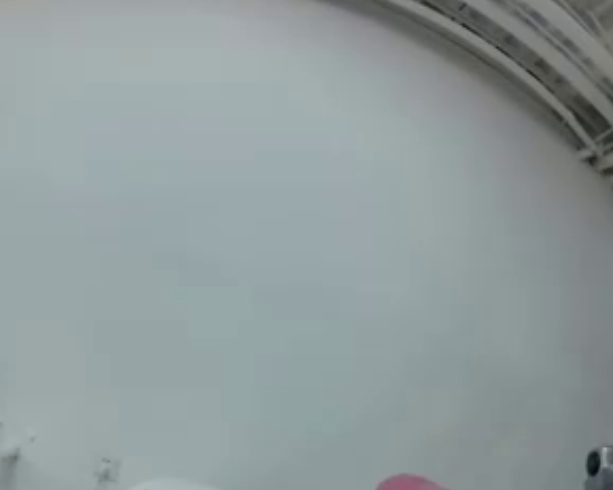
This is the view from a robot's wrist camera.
Camera-to-pixel <308, 312> range?
A: 0.462 meters
B: 1.012 meters
B
How far does the camera sit from pixel <128, 257>?
A: 1.858 meters
B: 1.320 meters
C: 2.614 meters
D: 0.938 meters
D
Estimate the camera's range to pixel <115, 361>.
A: 0.833 meters
B: 0.566 meters
A
